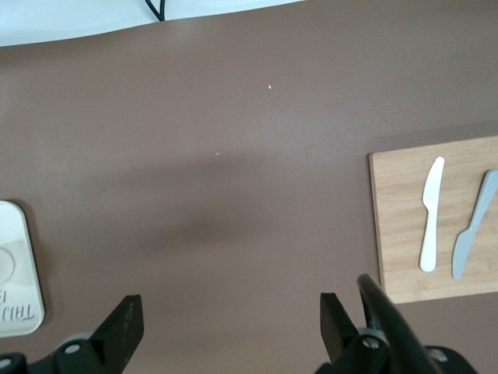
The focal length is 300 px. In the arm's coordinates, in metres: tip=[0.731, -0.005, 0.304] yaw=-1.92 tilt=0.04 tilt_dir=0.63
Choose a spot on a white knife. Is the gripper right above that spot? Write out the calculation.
White knife: at (430, 214)
Spot straight below the gripper: (249, 208)
Offset right in the picture ≈ 0.272 m
Offset up in the picture ≈ -0.011 m
Picture right, in the arm's axes = (cos(yaw), sin(yaw)) = (cos(-1.92), sin(-1.92)) = (-0.342, -0.940)
Picture up, in the arm's axes = (-sin(yaw), cos(yaw)) = (0.940, -0.342)
Move = offset right * picture right + offset up * picture up = 0.272 * (-0.342, -0.940) + (-0.011) * (0.940, -0.342) = (-0.103, -0.252) m
New position = tip + move = (0.731, -0.005) + (-0.103, -0.252) = (0.628, -0.257) m
Length of the move = sqrt((-0.103)^2 + (-0.252)^2) = 0.272 m
Lined up (within 0.02 m)? 0.272 >= 0.02, so no
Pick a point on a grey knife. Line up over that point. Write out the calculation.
Grey knife: at (470, 226)
Spot straight below the gripper: (249, 208)
Offset right in the picture ≈ 0.332 m
Offset up in the picture ≈ -0.029 m
Picture right, in the arm's axes = (cos(yaw), sin(yaw)) = (cos(-1.92), sin(-1.92)) = (-0.342, -0.940)
Picture up, in the arm's axes = (-sin(yaw), cos(yaw)) = (0.940, -0.342)
Move = offset right * picture right + offset up * picture up = 0.332 * (-0.342, -0.940) + (-0.029) * (0.940, -0.342) = (-0.141, -0.302) m
New position = tip + move = (0.731, -0.005) + (-0.141, -0.302) = (0.590, -0.307) m
Length of the move = sqrt((-0.141)^2 + (-0.302)^2) = 0.333 m
Lined up before moving (within 0.02 m)? 0.333 >= 0.02, so no
